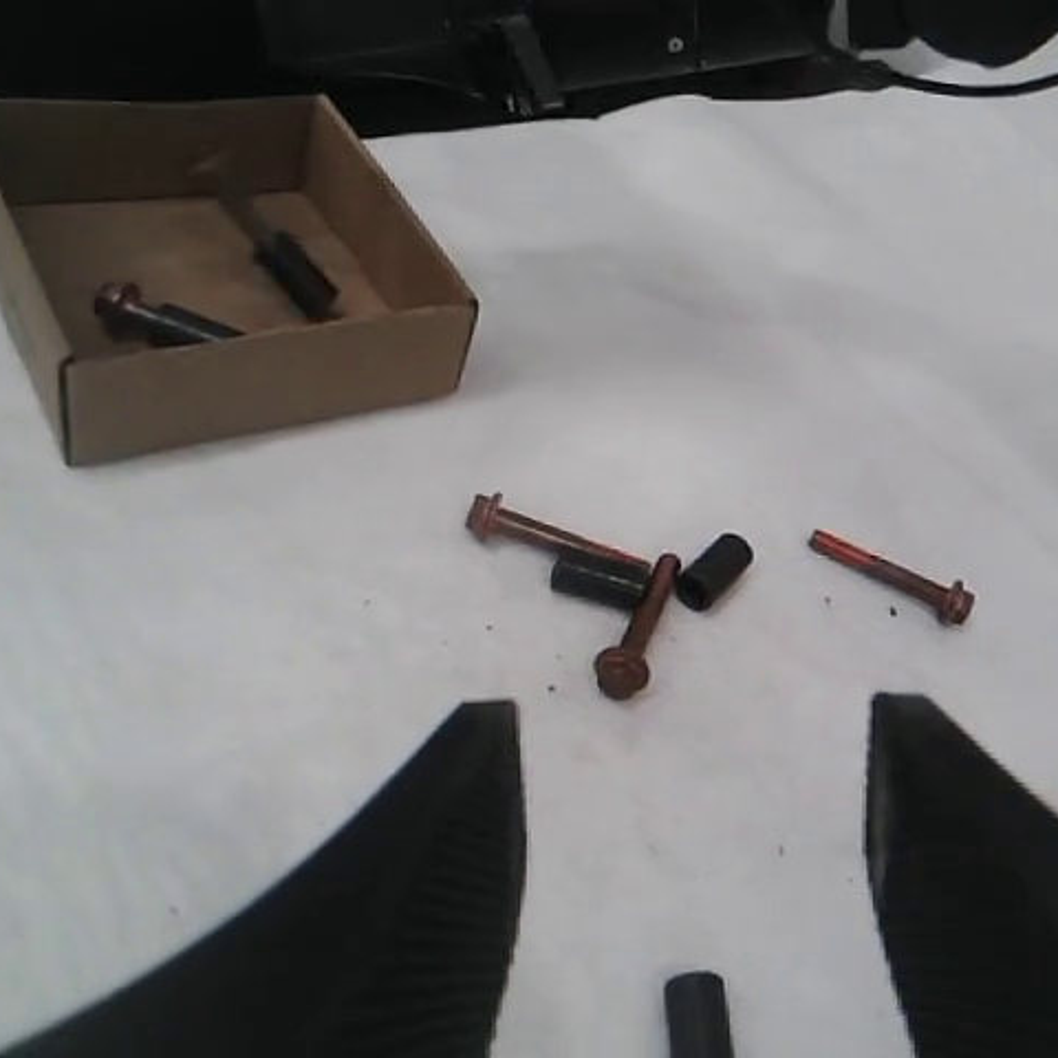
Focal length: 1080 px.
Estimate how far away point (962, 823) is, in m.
0.09
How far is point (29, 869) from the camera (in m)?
0.29
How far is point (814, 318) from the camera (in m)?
0.60
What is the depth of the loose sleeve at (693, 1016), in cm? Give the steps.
True size ~ 1.7 cm
Edge pixels: (667, 1019), (729, 1012)
Size in pixels = sqrt((729 - 667)**2 + (1019 - 1012)**2) = 62 px
Depth = focal length * true size / size in pixels = 1080 * 1.7 / 62 = 29.6 cm
